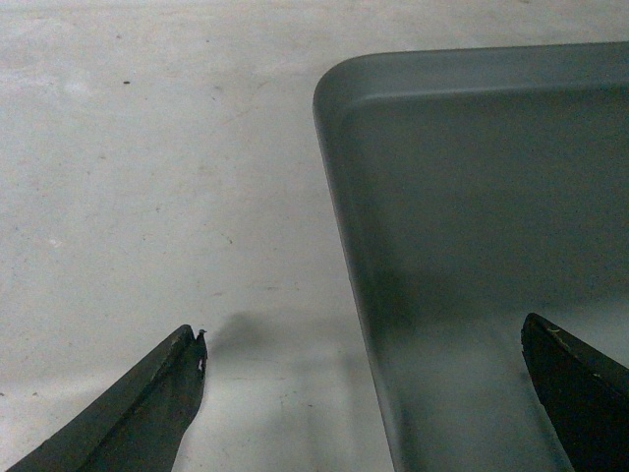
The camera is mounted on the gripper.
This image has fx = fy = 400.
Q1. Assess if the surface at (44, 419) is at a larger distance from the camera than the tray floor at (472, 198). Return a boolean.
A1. false

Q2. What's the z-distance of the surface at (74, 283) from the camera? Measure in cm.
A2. 11.6

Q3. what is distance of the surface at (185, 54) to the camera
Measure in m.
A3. 0.190

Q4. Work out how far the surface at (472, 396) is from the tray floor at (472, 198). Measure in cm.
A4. 7.1

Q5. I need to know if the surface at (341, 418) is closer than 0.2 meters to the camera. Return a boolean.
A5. true

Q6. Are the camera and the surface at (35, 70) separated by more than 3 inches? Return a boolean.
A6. true

